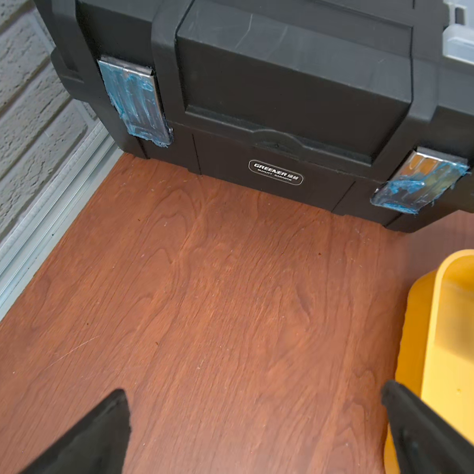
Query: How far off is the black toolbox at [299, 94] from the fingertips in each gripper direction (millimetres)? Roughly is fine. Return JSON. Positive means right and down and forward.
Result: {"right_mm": 28, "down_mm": -89, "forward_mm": 161}
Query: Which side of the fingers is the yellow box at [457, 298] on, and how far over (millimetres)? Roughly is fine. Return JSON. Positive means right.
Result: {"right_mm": 233}
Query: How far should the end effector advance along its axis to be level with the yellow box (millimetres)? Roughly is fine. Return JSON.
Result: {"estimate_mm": 190}
